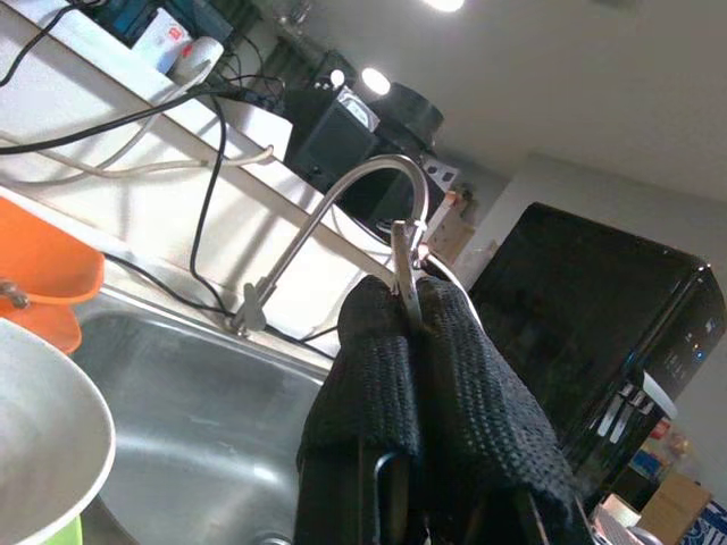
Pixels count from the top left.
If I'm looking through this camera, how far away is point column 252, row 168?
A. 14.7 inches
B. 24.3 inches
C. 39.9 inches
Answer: B
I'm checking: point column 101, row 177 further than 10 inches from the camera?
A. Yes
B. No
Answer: A
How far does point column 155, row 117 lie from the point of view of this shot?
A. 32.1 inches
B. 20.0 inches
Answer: B
